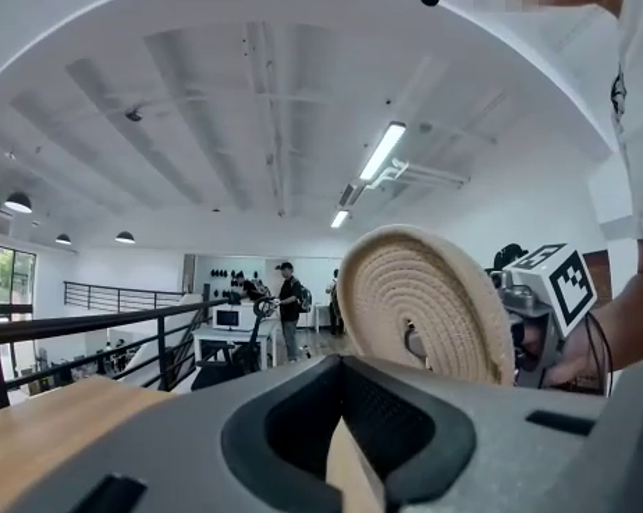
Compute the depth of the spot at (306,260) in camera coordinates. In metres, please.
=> 6.067 metres
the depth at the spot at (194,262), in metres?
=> 5.872 metres
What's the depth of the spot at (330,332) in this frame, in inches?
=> 218.6 inches
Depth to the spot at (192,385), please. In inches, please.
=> 54.9 inches
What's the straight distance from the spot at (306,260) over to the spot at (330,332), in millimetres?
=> 2147 millimetres
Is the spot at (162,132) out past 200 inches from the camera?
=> no
